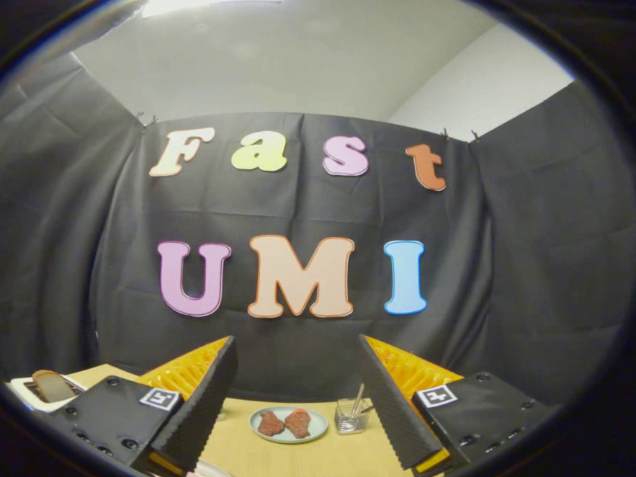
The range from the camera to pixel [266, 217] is 77.6 cm.
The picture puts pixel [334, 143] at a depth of 88.9 cm.
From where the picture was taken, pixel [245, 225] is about 76.3 cm away.
